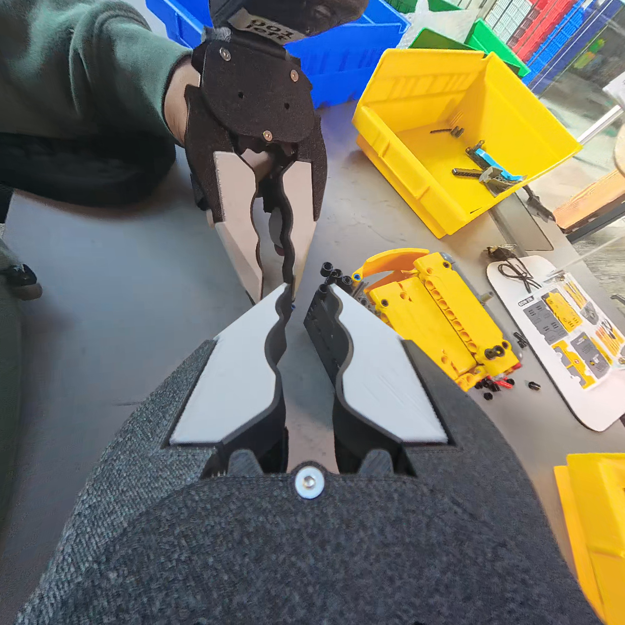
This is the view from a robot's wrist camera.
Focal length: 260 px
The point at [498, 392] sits 10.9 in from the camera.
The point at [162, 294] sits 8.3 in from the camera.
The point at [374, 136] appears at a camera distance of 13.2 in.
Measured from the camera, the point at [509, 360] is 6.4 in away.
